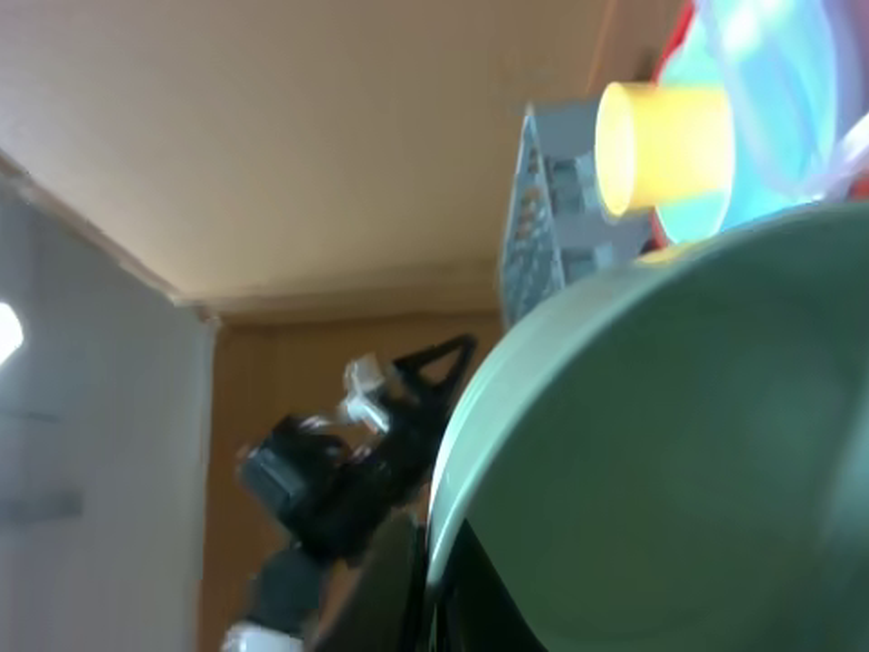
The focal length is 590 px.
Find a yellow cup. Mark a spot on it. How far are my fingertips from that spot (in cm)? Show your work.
Where the fingertips would meet: at (428, 539), depth ≈ 9.5 cm
Yellow cup: at (665, 147), depth ≈ 32.3 cm
Ahead = object depth − fingertip depth = 32.3 − 9.5 = 22.8 cm
Right of the fingertips ≈ 13.1 cm
Down from the fingertips ≈ -13.2 cm
Distance = √(ahead² + right² + down²) = √(22.8² + 13.1² + (-13.2)²) = 29.4 cm
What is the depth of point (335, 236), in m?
1.047
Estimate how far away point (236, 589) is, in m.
1.140
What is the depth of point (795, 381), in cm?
11.8
